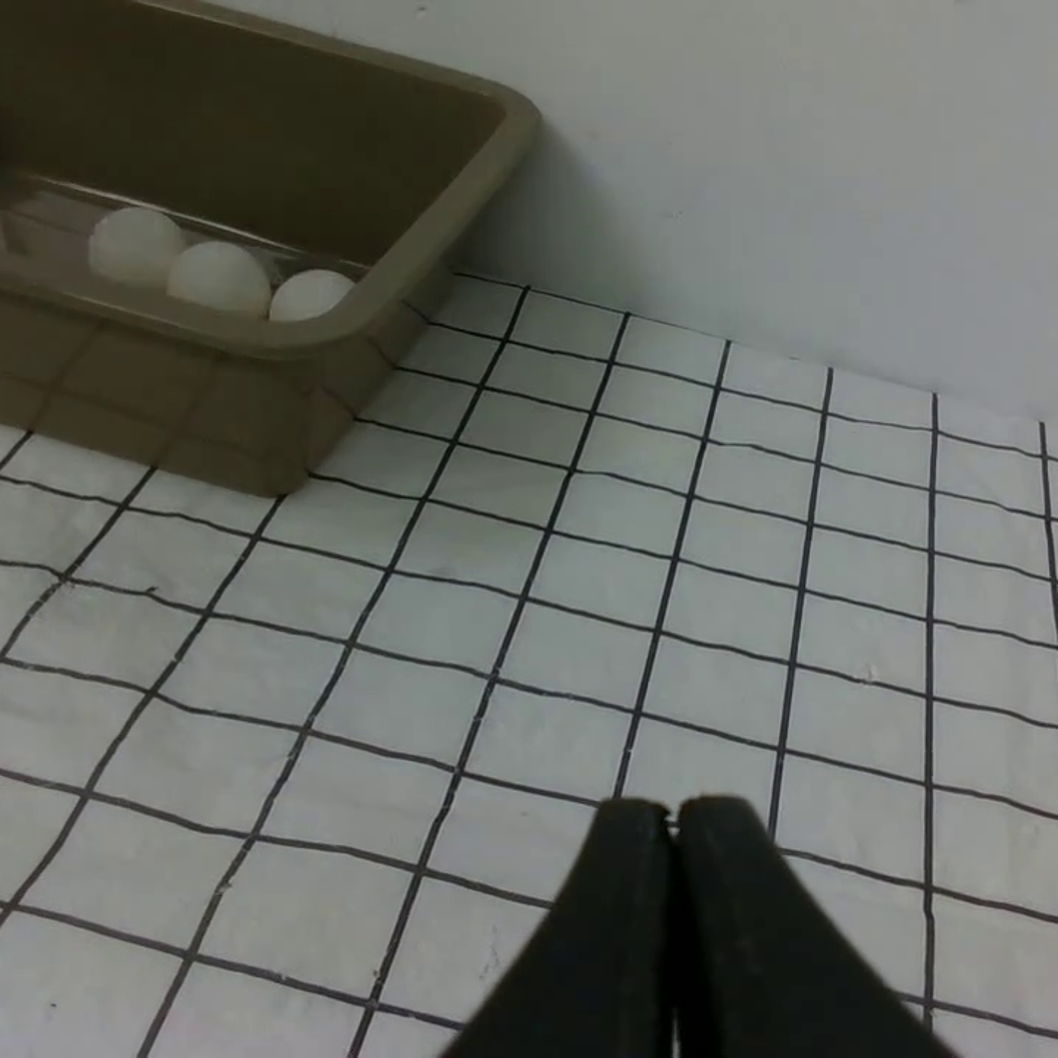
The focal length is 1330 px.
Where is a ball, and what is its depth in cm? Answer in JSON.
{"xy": [134, 247], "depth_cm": 52.2}
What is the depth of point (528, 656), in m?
0.44
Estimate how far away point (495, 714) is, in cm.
42.0
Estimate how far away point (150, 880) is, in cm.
35.8
